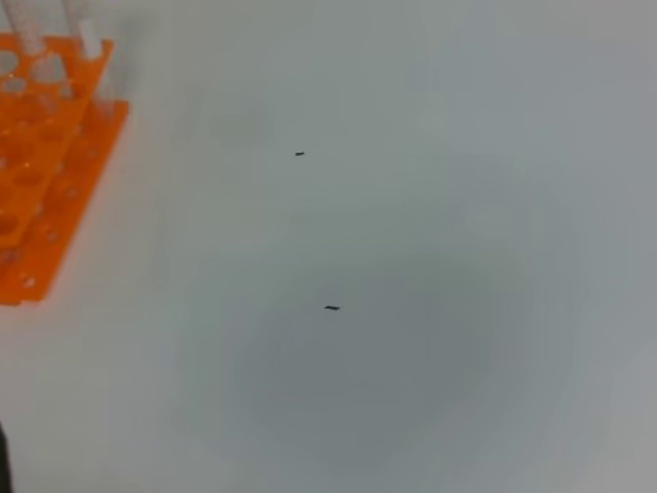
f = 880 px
* **depth reading for point (123, 401):** 17.2 in
* **point (104, 33) depth (from camera):** 25.2 in
* **measured depth of point (244, 219):** 20.3 in
* **point (381, 335) range from camera:** 18.1 in
* **lens-to-point (418, 424) distance:** 16.7 in
* **spatial distance point (123, 401) to point (418, 424):** 5.8 in
* **point (301, 425) distance from lens:** 16.7 in
* **point (115, 467) depth:** 16.2 in
